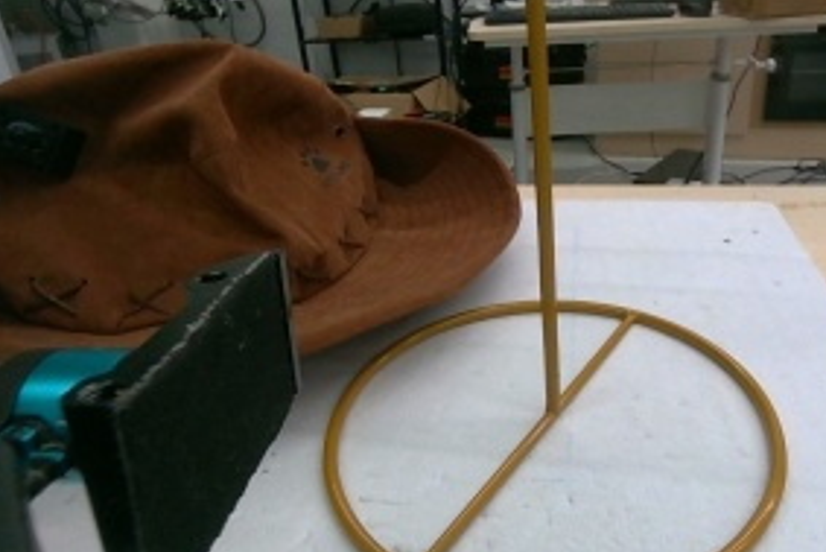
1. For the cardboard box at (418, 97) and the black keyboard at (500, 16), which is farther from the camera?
the cardboard box
